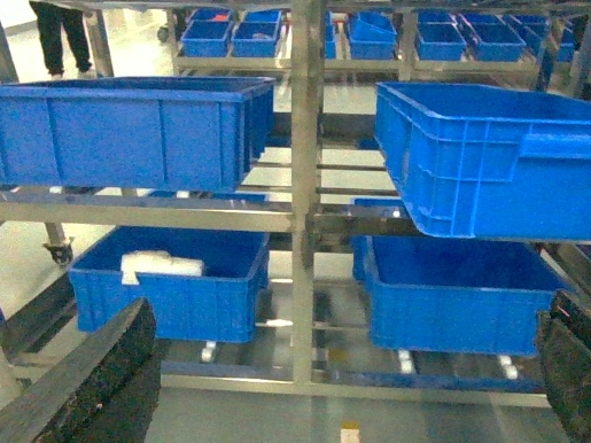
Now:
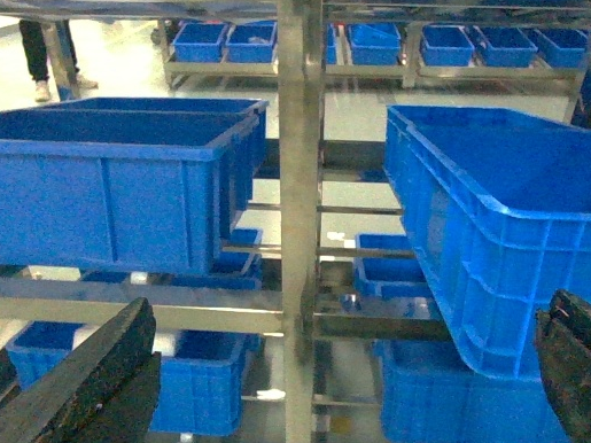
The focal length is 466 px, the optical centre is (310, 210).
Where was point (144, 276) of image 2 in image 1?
[186, 193]
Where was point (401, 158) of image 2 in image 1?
[385, 118]
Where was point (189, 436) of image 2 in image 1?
[214, 344]
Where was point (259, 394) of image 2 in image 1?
[269, 322]
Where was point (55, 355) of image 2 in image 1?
[106, 277]
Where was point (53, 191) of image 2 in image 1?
[121, 126]
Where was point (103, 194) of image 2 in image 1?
[159, 128]
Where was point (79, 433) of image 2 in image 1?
on the gripper
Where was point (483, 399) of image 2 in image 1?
[450, 308]
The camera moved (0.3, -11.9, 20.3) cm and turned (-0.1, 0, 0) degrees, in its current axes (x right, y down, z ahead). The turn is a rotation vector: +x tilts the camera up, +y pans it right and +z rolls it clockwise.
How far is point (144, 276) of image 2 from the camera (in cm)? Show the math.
Same point in image 1: (186, 193)
Lens distortion: small
Without the rotation = (186, 193) rotated by (0.1, 0, 0) degrees = (186, 192)
Parallax in y = 192 − 276 = -84 px
Pixels from centre = 192 − 210 = -18 px
Depth = (focal length × move down − pixels from centre × move ahead) ÷ parallax = (466 × (-11.9) − (-18) × 20.3) ÷ (-84) = (-5545.4 − (-365.4)) ÷ (-84) = -5180 ÷ (-84) = 61.7 cm
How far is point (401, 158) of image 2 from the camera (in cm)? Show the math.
Same point in image 1: (385, 118)
Lens distortion: small
Without the rotation = (385, 118) rotated by (0.1, 0, 0) degrees = (385, 117)
Parallax in y = 117 − 158 = -41 px
Pixels from centre = 117 − 210 = -93 px
Depth = (focal length × move down − pixels from centre × move ahead) ÷ parallax = (466 × (-11.9) − (-93) × 20.3) ÷ (-41) = (-5545.4 − (-1887.9)) ÷ (-41) = -3657.5 ÷ (-41) = 89.2 cm
